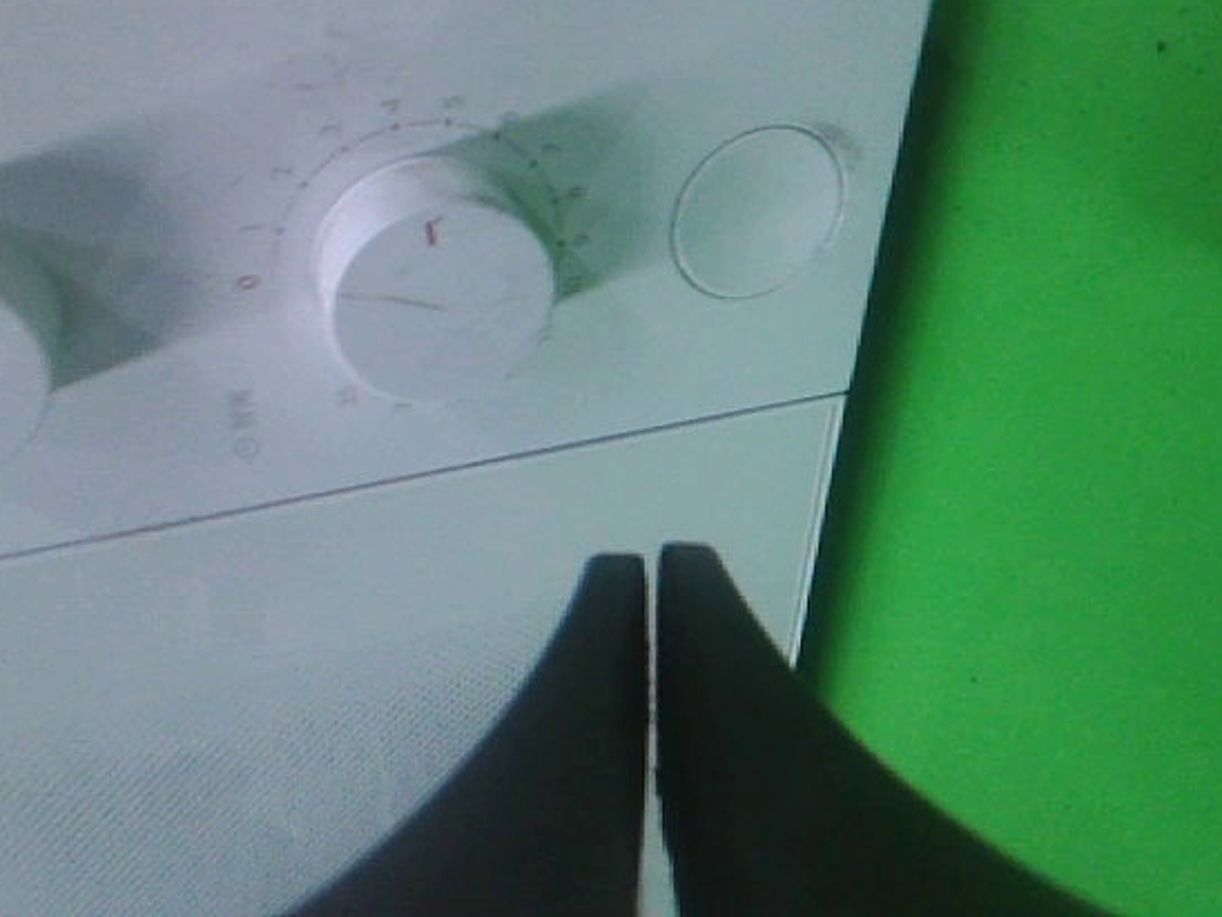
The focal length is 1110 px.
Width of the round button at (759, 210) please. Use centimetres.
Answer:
~3.5 centimetres
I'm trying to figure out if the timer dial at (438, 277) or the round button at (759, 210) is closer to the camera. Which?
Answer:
The timer dial
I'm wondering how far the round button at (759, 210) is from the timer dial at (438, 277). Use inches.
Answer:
~2.5 inches
